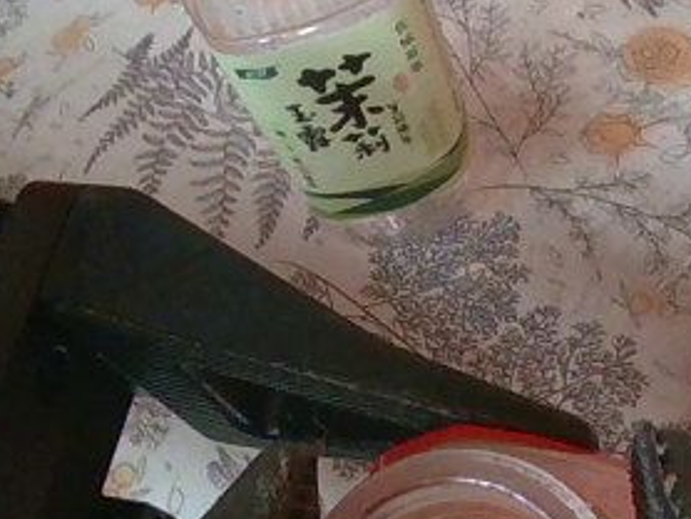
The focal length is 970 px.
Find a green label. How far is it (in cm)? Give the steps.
Pixel: (356, 105)
Opposite edges: (273, 143), (452, 81)
Apparent span = sqrt((452 - 273)**2 + (143 - 81)**2) = 189 px
Actual span ~ 5.4 cm
Depth = focal length * actual span / apparent span = 970 * 5.4 / 189 = 27.7 cm
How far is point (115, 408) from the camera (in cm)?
15.6
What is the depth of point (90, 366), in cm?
14.1
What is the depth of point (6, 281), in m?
0.130
